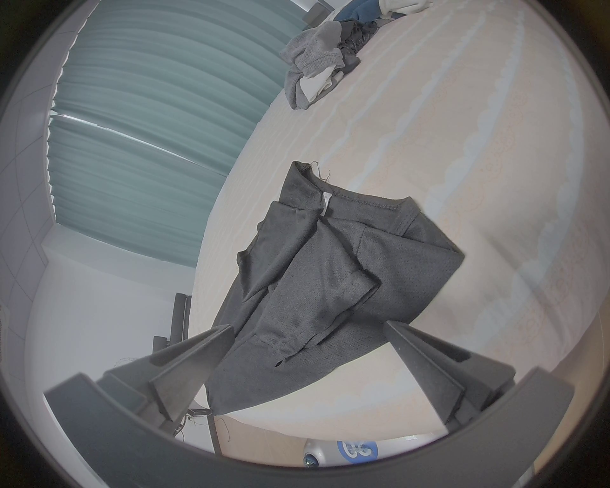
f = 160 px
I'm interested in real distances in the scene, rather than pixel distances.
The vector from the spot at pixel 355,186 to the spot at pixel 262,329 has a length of 191 mm.
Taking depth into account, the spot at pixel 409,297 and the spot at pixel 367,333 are 38 mm apart.
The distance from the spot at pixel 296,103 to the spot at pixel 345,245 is 441 mm.
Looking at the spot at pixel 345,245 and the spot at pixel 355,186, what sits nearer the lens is the spot at pixel 345,245.
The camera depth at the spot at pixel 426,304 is 84 mm.
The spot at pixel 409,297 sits 90 mm from the camera.
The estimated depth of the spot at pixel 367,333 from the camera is 102 mm.
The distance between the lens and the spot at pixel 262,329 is 181 mm.
